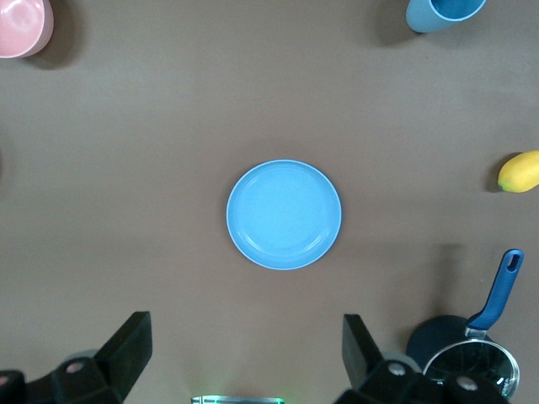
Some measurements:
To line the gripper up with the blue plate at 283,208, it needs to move 3.6 cm to the right.
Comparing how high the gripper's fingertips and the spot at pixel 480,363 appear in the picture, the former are higher.
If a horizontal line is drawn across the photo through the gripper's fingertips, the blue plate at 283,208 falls above it.
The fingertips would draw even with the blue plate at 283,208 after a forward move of 41.7 cm.
